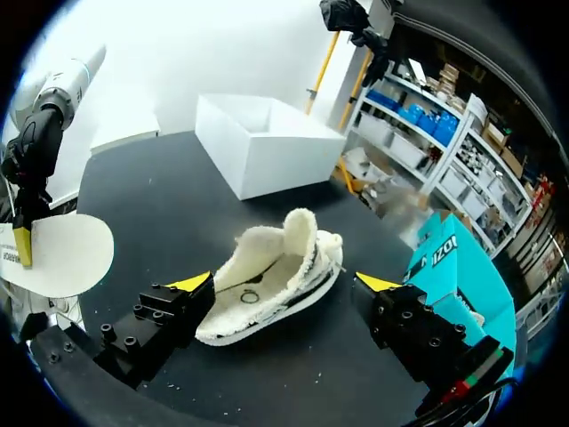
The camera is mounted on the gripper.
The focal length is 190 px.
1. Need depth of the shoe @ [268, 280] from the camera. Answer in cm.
The shoe @ [268, 280] is at a depth of 25.1 centimeters.
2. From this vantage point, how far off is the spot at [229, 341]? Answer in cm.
From the viewpoint of this photo, the spot at [229, 341] is 17.8 centimeters away.
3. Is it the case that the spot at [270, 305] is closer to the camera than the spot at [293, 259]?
Yep.
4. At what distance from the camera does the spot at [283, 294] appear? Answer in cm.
Along the camera's viewing axis, the spot at [283, 294] is 16.9 centimeters out.
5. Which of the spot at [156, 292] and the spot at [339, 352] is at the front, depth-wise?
Comparing how far the spot at [156, 292] and the spot at [339, 352] are from the camera, the nearer is the spot at [156, 292].
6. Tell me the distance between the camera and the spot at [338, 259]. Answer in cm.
The spot at [338, 259] is at a depth of 26.5 centimeters.
